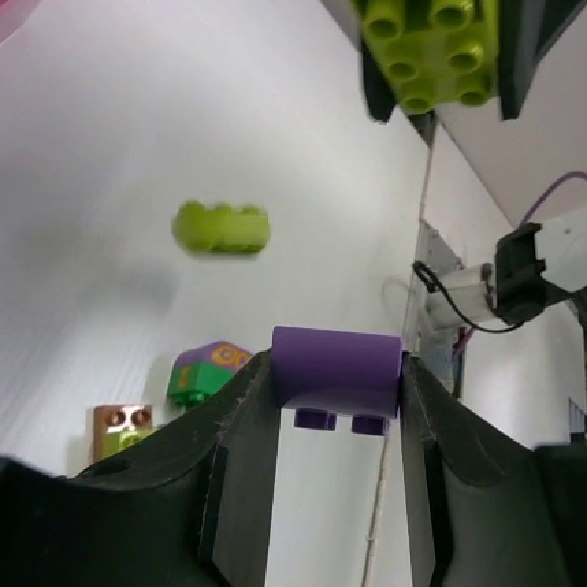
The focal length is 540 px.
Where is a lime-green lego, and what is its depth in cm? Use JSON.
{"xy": [431, 33], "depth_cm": 12.9}
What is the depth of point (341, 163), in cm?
57.3
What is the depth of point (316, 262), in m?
0.500
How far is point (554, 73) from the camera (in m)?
0.700
